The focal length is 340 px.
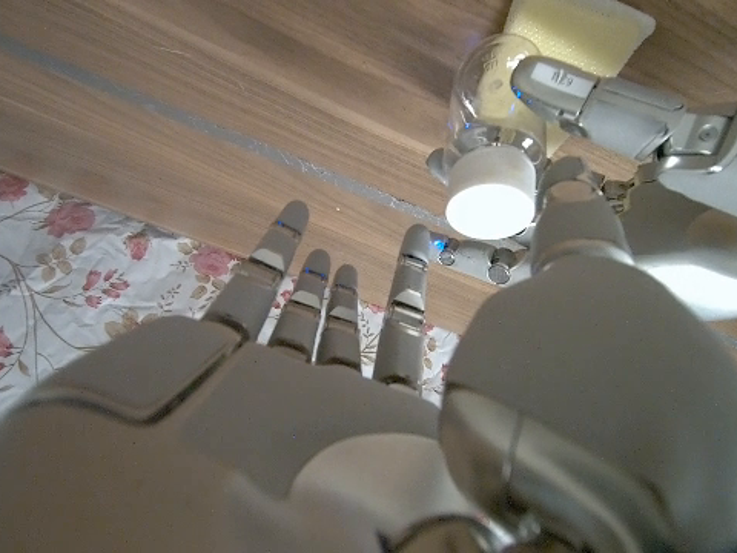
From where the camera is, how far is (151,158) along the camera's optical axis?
40.6cm

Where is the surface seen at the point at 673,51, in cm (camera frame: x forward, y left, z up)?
(21.2, -19.0, 12.9)

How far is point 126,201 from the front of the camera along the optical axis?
49.8cm

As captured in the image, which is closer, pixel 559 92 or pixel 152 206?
pixel 559 92

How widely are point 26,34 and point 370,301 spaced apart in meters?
0.48

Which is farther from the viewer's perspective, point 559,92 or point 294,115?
point 294,115

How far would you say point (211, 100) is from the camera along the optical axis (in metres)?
0.32

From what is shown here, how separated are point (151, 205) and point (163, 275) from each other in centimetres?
10.6

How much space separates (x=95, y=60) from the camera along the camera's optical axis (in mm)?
310

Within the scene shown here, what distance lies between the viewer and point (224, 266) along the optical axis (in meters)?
0.58

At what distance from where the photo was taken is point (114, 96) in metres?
0.34

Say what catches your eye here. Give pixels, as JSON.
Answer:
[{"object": "bottle", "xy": [489, 114]}, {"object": "cap", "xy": [492, 195]}]

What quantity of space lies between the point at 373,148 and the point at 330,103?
0.05 metres

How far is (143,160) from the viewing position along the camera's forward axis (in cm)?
41.2

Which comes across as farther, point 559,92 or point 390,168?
point 390,168

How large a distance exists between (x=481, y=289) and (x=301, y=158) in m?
0.30

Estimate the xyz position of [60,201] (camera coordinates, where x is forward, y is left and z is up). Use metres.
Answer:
(0.524, 0.460, 0.102)

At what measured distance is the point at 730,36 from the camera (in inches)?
7.88
